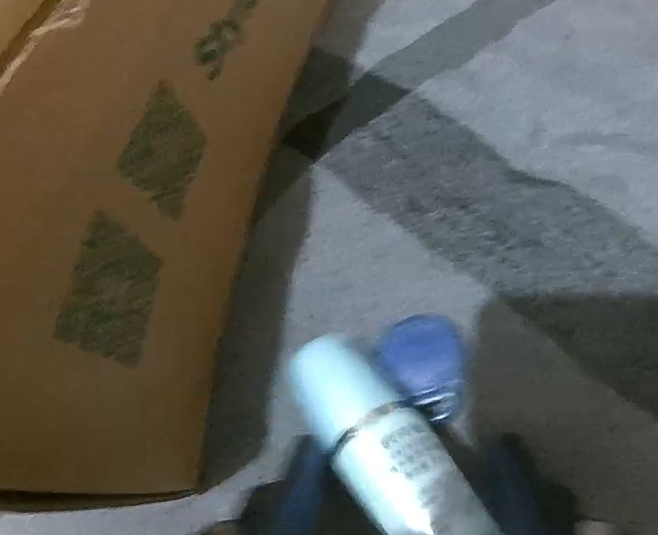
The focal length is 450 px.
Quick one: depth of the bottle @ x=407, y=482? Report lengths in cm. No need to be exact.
It's about 9 cm away.
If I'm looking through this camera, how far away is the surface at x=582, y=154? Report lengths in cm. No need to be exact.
The depth is 15 cm.
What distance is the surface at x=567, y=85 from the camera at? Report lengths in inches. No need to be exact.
I'd estimate 7 in.
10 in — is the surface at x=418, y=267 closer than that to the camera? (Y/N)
Y
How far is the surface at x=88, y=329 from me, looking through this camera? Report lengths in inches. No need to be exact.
Around 4 in.
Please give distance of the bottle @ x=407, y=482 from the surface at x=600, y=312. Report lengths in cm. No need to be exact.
About 8 cm.
